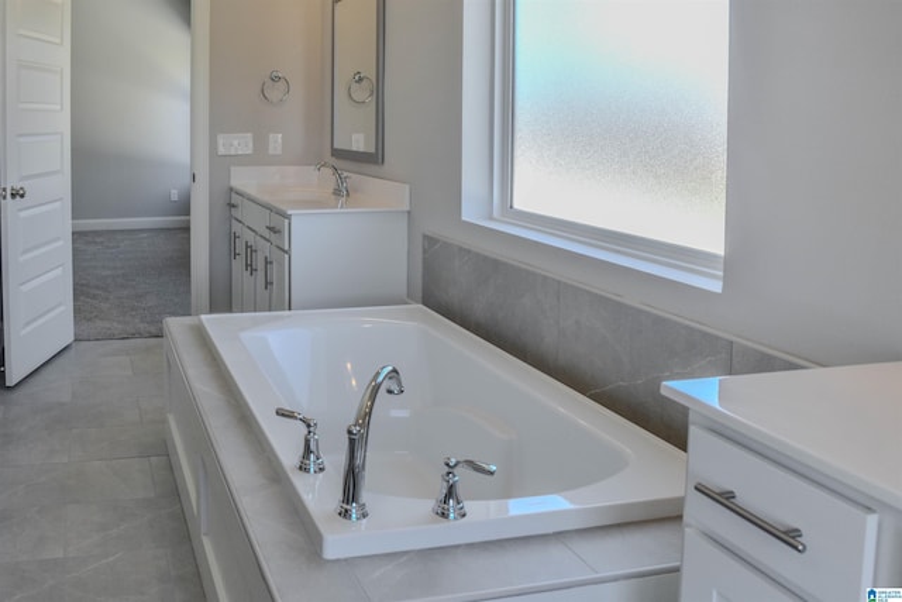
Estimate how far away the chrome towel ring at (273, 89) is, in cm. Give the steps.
Edges: (275, 70), (275, 104)
Actual size ≈ 18.3 cm
Apparent size = 104 − 70 = 34 px
Focal length ≈ 1040 px
Depth = focal length × actual size ÷ apparent size = 1040 × 18.3 ÷ 34 = 559.8 cm
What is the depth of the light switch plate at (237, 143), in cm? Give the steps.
Edges: (216, 144), (253, 144)
Actual size ≈ 19.4 cm
Apparent size = 253 − 216 = 37 px
Depth = focal length × actual size ÷ apparent size = 1040 × 19.4 ÷ 37 = 545.3 cm
